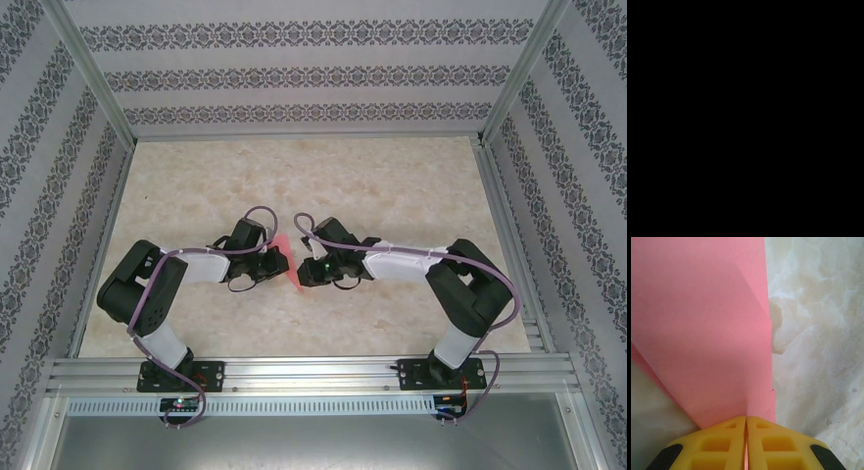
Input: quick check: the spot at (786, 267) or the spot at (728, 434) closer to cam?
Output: the spot at (728, 434)
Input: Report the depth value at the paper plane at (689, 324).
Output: 65 millimeters
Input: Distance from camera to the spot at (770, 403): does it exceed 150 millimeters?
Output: no
